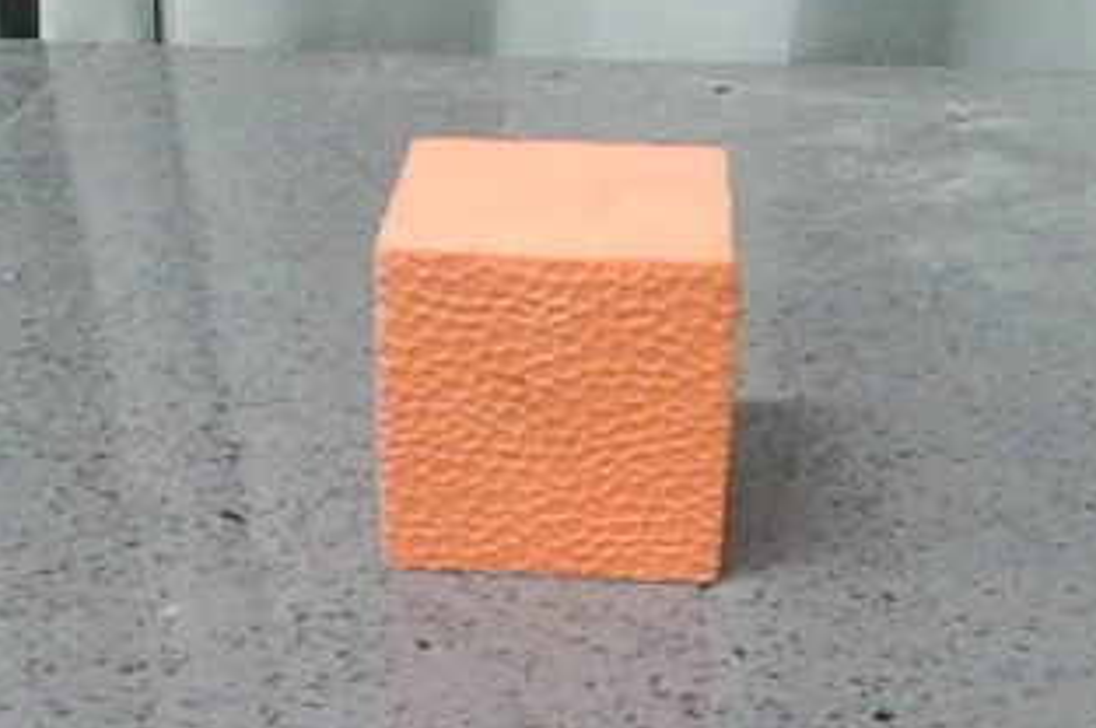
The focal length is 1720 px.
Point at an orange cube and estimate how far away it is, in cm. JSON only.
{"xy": [562, 302], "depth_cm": 27.6}
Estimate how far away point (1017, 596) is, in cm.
30.0
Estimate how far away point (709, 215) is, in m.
0.290
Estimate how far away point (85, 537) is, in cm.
31.3
